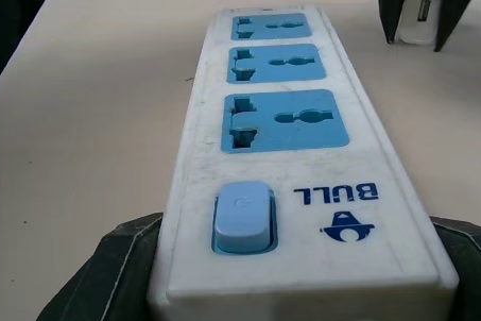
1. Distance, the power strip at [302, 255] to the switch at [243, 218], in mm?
12 mm.
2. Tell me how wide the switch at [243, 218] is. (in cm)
1.0 cm.
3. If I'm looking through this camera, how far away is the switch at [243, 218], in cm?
7.6 cm.
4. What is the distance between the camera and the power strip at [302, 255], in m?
0.074 m.
